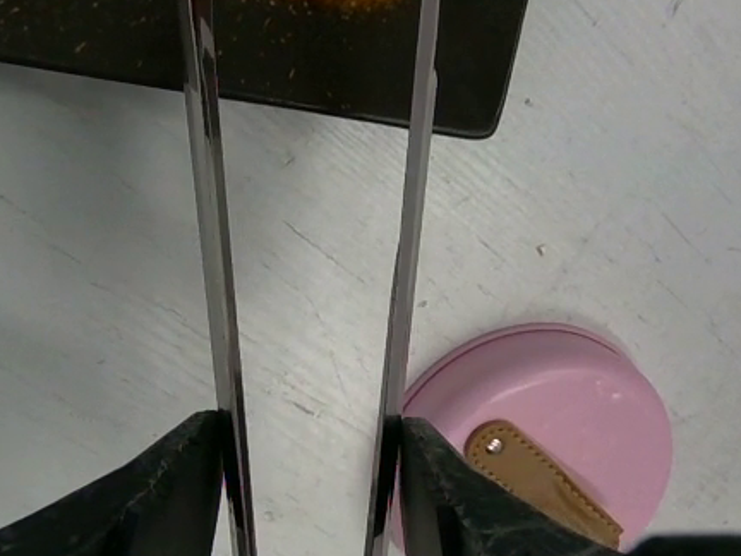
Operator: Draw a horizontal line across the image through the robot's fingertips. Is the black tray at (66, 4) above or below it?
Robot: Above
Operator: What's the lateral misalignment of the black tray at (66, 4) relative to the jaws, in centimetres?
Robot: left by 5.7
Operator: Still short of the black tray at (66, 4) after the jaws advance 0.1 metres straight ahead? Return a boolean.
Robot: False
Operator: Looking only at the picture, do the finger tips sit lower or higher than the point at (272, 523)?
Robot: Higher
